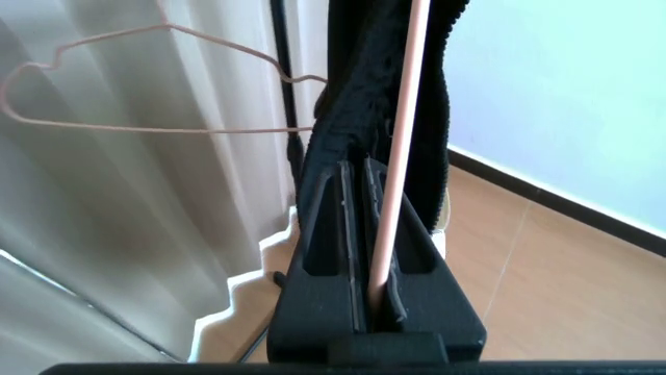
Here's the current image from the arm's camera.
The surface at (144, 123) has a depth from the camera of 0.611 meters.
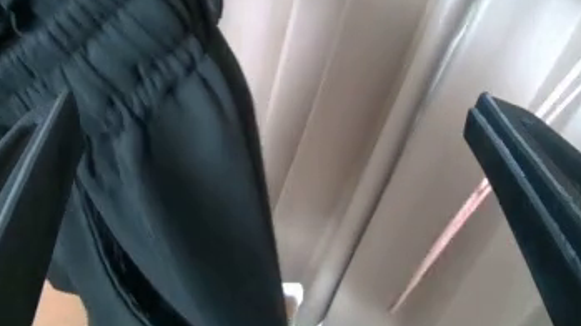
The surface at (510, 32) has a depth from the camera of 0.710 meters.
